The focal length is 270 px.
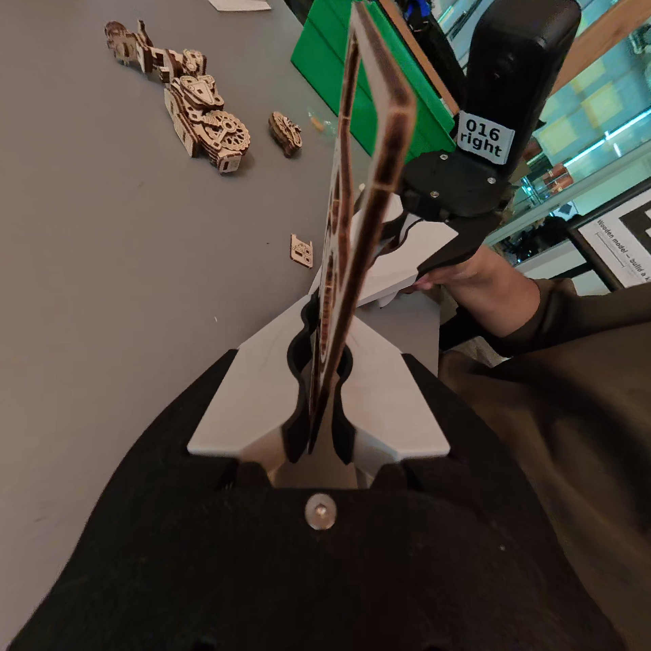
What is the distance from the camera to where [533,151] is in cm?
407.3

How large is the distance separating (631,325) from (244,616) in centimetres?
40.5

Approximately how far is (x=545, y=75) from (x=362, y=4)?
0.362ft

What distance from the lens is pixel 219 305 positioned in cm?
16.7

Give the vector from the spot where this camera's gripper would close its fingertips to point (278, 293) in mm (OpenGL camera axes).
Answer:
(-35, 9, -49)

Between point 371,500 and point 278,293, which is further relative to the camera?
point 278,293

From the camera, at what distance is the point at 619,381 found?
0.236 m

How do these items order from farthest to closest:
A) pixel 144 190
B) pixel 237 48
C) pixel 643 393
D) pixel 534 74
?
pixel 237 48
pixel 643 393
pixel 144 190
pixel 534 74

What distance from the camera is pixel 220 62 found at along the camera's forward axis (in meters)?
0.272

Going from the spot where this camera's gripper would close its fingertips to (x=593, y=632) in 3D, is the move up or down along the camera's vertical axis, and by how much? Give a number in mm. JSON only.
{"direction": "down", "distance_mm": 60}

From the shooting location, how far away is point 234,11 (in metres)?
0.338

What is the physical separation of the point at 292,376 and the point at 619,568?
257 mm

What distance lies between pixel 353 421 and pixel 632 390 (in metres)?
0.295

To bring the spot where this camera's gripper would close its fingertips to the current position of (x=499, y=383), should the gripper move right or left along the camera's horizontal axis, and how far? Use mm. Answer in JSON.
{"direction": "right", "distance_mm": 202}

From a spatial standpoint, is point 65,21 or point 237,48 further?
point 237,48

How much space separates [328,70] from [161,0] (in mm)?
214

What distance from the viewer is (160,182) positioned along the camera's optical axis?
174 millimetres

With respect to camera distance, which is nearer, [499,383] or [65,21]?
[65,21]

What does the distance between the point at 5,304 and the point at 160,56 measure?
201 mm

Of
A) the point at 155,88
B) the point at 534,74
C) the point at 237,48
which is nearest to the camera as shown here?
the point at 534,74

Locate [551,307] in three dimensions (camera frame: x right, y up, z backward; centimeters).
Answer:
(27.2, 2.1, -32.9)

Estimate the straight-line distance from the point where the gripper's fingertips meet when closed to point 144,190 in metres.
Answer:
0.129

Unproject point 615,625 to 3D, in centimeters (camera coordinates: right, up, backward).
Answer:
(17.1, -17.6, -16.1)

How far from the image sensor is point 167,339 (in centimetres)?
14.0

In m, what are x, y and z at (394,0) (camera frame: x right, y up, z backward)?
(0.309, 1.457, -1.225)

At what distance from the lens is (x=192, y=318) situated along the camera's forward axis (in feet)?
0.500

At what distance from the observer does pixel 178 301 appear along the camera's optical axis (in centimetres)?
15.1
